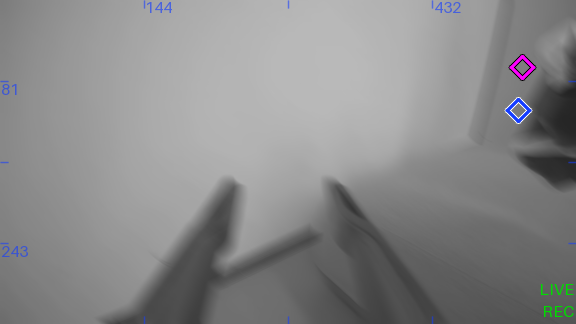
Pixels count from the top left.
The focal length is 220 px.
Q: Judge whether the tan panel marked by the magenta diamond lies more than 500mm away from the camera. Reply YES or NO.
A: YES
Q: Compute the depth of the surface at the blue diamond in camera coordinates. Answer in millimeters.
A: 1211
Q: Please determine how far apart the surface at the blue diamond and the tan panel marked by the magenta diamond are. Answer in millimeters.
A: 238
